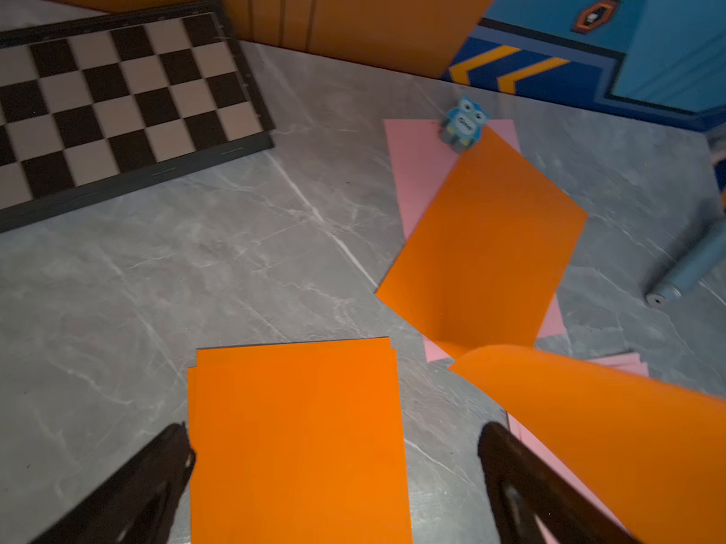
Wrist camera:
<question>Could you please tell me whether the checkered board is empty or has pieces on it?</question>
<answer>Empty in the visible part</answer>
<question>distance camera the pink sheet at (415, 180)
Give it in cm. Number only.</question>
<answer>40.1</answer>
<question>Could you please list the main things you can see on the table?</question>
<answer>Checkered board, orange sheets, pink sheets, small blue figure, blue-grey cylinder</answer>
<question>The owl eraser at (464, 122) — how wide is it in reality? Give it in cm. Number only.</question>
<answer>5.5</answer>
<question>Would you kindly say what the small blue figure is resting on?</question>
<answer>The small blue figure is on a pink sheet.</answer>
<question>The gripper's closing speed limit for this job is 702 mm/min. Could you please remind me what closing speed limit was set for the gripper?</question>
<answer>702 mm/min</answer>
